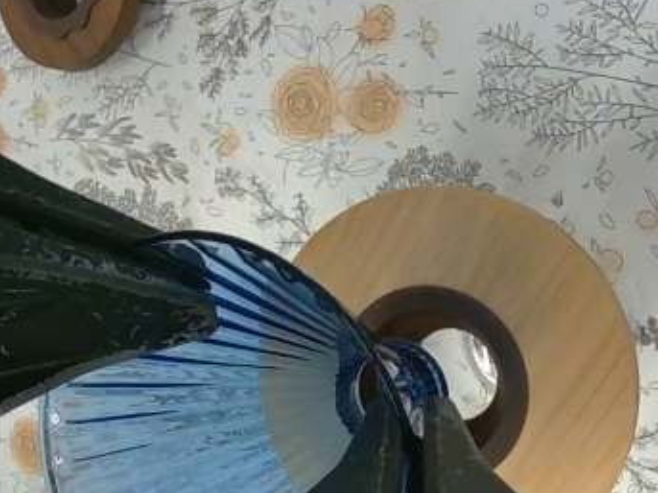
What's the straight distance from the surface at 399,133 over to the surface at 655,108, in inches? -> 4.8
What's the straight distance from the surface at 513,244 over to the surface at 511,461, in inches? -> 2.4
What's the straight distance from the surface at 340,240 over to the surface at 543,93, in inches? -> 6.4
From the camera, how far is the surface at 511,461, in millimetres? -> 207
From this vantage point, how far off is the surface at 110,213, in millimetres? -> 154
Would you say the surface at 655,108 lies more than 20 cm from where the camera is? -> yep
